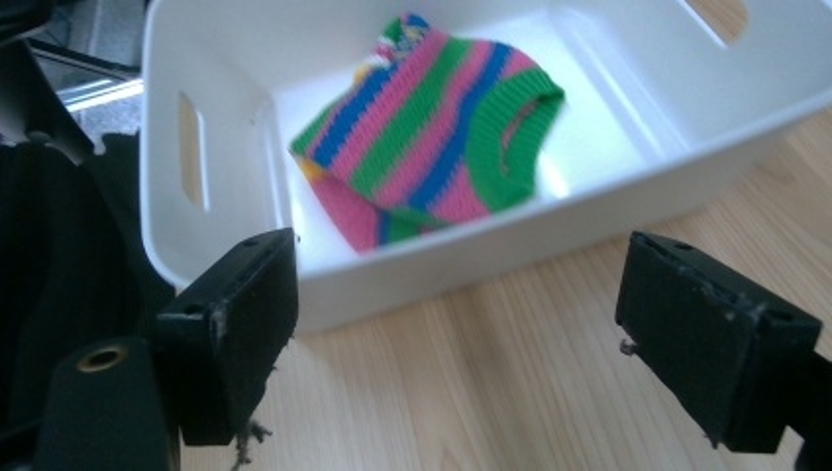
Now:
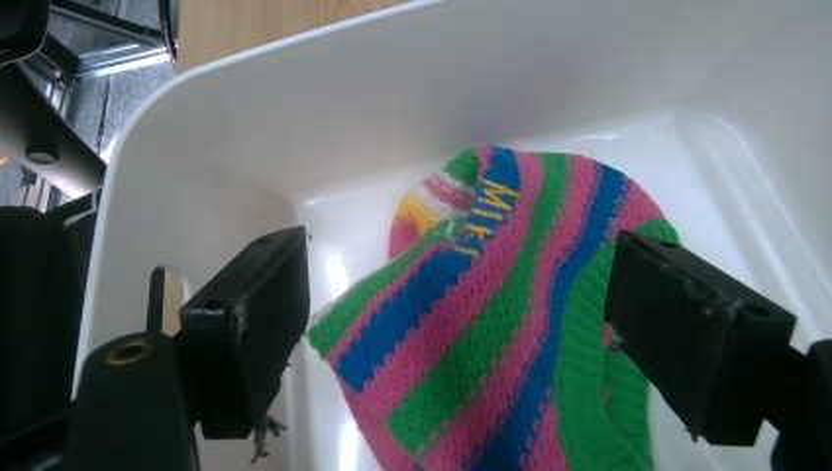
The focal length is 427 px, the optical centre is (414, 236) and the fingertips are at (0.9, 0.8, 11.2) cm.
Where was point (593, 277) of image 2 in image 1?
[491, 101]
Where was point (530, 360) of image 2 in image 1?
[446, 136]
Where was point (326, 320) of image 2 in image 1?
[304, 133]
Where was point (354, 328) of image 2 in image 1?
[323, 129]
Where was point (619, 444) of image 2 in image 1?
[512, 186]
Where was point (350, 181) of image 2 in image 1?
[314, 76]
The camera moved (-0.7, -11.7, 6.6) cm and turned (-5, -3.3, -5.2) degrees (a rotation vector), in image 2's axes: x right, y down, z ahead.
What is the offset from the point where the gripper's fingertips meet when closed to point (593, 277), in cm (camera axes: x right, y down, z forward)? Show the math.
Match in image 1: (491, 101)
Lens distortion: small
Without the rotation = (491, 101) rotated by (5, 3.3, 5.2) degrees = (534, 66)
Shift in y = 66 - 277 = -211 px
Pixels from centre = 66 - 236 = -170 px
Depth = (focal length · move down - pixels from centre · move ahead) / shift = (427 · (-11.7) - (-170) · 6.6) / (-211) = (-4995.9 - (-1122)) / (-211) = -3873.9 / (-211) = 18.4 cm
Right of the camera = (x - centre x) · depth / focal length = (593 - 414) · 18.4 / 427 = 7.7 cm
Down from the camera = (y - centre y) · depth / focal length = (277 - 236) · 18.4 / 427 = 1.8 cm
Offset = (right, down, depth) - fingertips = (7.7, 1.8, 18.4) - (0.9, 0.8, 11.2) = (6.8, 1.0, 7.2) cm
Is that point where the fingertips would close? no
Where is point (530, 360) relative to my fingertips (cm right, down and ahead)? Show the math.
Match in image 1: (446, 136)
Lens distortion: small
Without the rotation = (446, 136) rotated by (5, 3.3, 5.2) degrees = (483, 100)
Shift in y = 100 - 360 = -260 px
Pixels from centre = 100 - 236 = -136 px
Depth = (focal length · move down - pixels from centre · move ahead) / shift = (427 · (-11.7) - (-136) · 6.6) / (-260) = (-4995.9 - (-897.6)) / (-260) = -4098.3 / (-260) = 15.8 cm
Right of the camera = (x - centre x) · depth / focal length = (530 - 414) · 15.8 / 427 = 4.3 cm
Down from the camera = (y - centre y) · depth / focal length = (360 - 236) · 15.8 / 427 = 4.6 cm
Offset = (right, down, depth) - fingertips = (4.3, 4.6, 15.8) - (0.9, 0.8, 11.2) = (3.4, 3.8, 4.6) cm
Is that point where the fingertips would close? no
